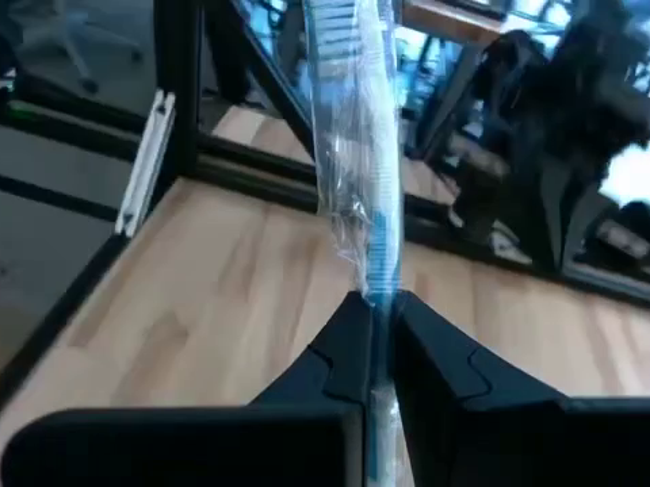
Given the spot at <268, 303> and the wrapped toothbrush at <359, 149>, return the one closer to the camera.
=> That would be the wrapped toothbrush at <359, 149>.
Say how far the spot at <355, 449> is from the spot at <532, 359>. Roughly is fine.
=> roughly 47 centimetres
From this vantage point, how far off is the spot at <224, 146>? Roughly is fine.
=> Roughly 56 centimetres.
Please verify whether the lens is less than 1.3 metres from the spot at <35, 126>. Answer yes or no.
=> Yes
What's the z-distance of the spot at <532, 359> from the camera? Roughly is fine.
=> It's 44 centimetres away.
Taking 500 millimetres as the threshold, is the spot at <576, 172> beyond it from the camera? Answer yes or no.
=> No
